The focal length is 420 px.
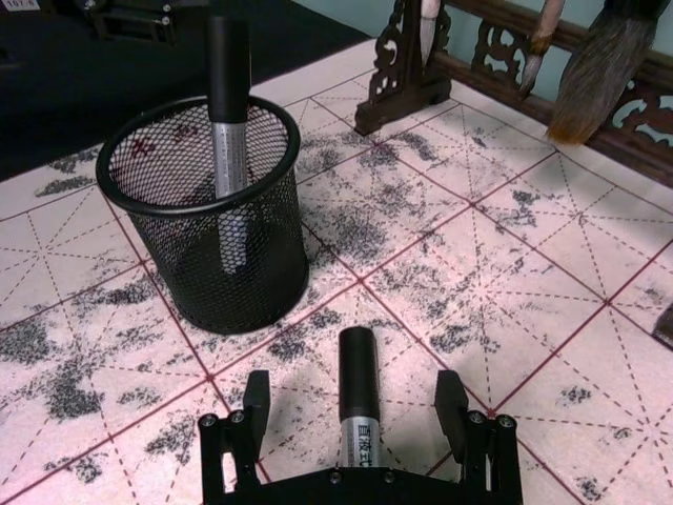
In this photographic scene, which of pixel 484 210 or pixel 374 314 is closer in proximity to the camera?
pixel 374 314

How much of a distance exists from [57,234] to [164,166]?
0.399ft

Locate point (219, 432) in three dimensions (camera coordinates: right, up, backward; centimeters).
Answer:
(-3.7, -5.8, -13.3)

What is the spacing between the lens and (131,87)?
1.372 feet

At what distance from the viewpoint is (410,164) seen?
12.68 inches

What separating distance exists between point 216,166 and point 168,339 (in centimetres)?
9.9

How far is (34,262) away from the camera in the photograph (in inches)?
10.54

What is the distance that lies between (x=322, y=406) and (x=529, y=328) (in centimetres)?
12.0

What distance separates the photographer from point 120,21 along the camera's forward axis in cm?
25.0

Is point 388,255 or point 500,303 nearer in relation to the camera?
point 500,303

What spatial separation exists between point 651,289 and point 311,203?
0.22m

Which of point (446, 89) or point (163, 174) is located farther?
point (446, 89)

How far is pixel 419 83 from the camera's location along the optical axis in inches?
13.60

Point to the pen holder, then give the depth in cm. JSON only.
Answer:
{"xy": [210, 263], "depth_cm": 18.6}

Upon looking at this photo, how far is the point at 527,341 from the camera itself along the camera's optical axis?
22.1 cm

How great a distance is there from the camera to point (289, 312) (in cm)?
23.9

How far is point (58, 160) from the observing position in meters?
0.34

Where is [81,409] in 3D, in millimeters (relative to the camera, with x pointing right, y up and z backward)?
(-125, -78, -203)
